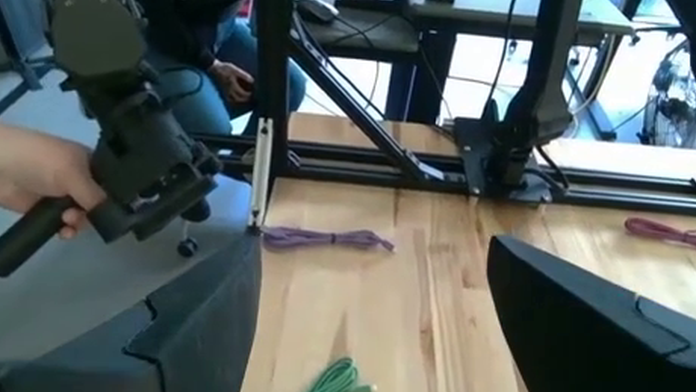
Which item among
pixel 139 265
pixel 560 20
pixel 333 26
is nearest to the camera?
pixel 560 20

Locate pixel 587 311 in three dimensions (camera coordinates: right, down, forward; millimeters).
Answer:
(35, 17, 73)

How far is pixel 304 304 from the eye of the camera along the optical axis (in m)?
0.60

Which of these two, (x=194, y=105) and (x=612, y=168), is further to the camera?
(x=194, y=105)

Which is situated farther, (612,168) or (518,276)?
(612,168)

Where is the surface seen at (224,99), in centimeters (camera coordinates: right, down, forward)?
(-37.2, -29.2, 145.4)

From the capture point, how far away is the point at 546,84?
634 mm

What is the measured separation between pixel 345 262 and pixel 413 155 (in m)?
0.26

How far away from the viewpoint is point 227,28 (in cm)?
150.8

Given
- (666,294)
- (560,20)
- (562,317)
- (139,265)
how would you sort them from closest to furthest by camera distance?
(562,317) → (560,20) → (666,294) → (139,265)

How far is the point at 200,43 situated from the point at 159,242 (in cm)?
72.7

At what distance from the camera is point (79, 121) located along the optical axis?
2264 mm

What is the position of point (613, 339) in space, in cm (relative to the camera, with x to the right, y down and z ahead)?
(3.6, 1.9, 6.8)

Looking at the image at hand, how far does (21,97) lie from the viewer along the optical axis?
238.7 centimetres

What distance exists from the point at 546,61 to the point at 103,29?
52.2 cm

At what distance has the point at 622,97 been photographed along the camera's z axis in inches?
108.14

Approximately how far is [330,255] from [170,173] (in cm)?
35.2

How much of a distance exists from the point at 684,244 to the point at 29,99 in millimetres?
2721

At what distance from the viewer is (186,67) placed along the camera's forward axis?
1.38 m

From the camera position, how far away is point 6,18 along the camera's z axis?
231.7 centimetres

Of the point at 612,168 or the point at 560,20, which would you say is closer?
the point at 560,20

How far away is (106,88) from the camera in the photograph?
315mm

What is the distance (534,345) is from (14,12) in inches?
117.87
